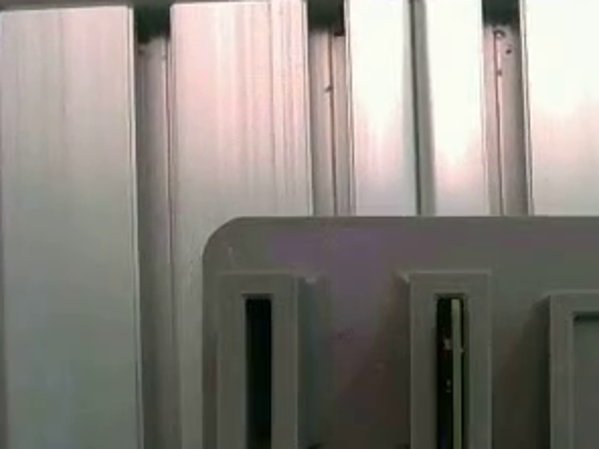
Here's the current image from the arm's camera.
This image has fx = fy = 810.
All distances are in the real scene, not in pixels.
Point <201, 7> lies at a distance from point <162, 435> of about 10 centimeters.
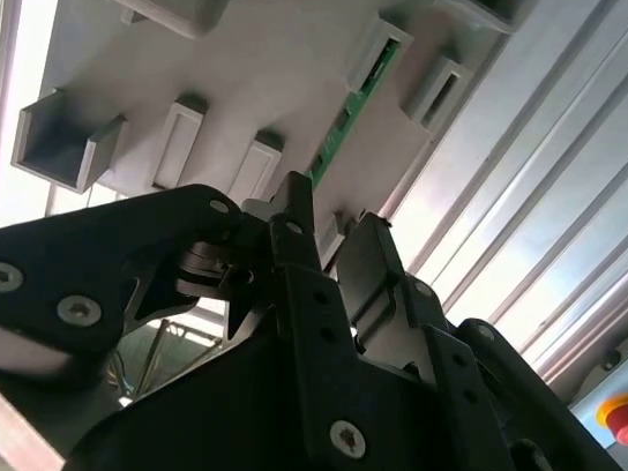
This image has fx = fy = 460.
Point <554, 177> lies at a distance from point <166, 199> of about 26 centimeters.
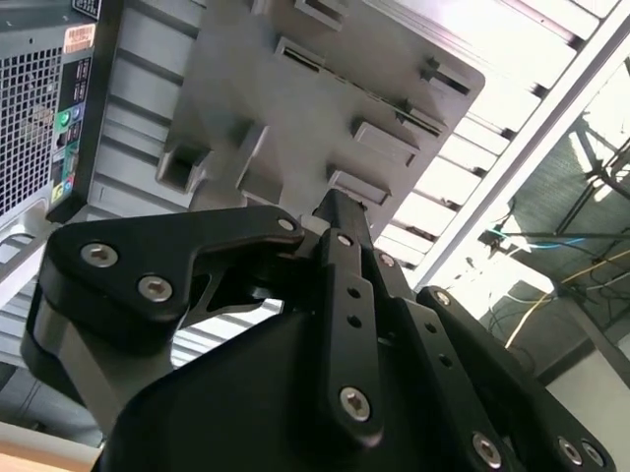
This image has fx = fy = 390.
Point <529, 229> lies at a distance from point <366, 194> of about 119 centimeters.
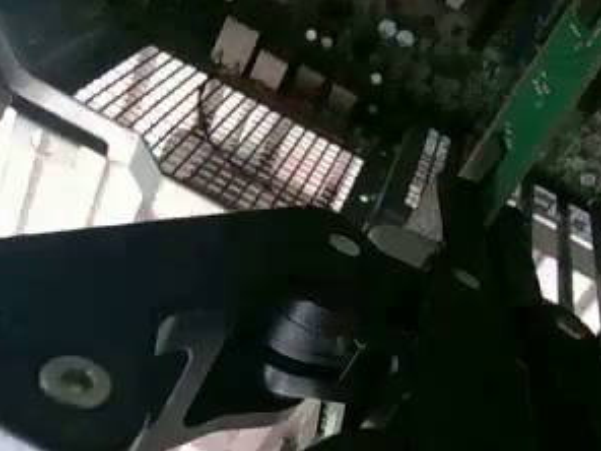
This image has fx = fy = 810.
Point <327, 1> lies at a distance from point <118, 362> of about 34 centimeters.
